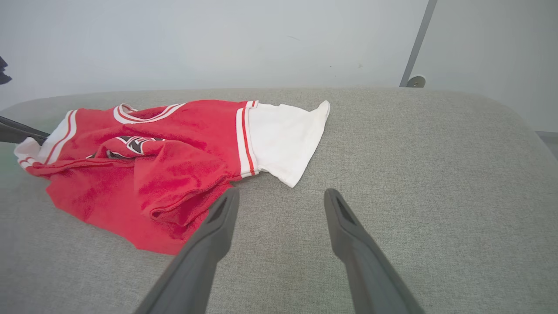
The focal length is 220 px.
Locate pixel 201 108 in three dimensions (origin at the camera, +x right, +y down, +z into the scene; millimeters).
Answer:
(-107, -68, 299)

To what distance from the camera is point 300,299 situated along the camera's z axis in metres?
0.175

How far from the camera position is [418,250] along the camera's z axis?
0.189m

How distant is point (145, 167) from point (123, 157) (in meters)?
0.062

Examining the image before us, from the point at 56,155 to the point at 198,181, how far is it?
0.248m

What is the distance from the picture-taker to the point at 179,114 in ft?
0.969

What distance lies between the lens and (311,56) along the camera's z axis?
47.8cm

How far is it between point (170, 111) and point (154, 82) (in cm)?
36.8

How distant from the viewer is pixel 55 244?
0.724ft

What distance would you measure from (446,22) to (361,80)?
20.9cm

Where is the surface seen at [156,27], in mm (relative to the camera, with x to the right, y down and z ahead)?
(-270, -289, 467)

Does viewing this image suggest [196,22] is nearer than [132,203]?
No

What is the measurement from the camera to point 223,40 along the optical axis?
474 millimetres

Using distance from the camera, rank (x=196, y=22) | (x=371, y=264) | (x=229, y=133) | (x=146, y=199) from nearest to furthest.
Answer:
(x=371, y=264)
(x=146, y=199)
(x=229, y=133)
(x=196, y=22)

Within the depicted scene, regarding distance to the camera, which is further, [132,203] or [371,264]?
[132,203]

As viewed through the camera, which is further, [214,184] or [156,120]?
[156,120]

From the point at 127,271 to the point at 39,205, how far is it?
0.541 ft

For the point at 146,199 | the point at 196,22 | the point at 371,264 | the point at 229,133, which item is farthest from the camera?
the point at 196,22

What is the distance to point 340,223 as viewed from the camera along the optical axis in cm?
8.6

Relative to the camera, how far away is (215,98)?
36.7cm

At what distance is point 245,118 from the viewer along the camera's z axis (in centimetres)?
28.5

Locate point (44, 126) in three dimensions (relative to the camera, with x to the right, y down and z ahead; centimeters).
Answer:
(-41.5, -5.7, 36.4)

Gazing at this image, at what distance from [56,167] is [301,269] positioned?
29.0 cm
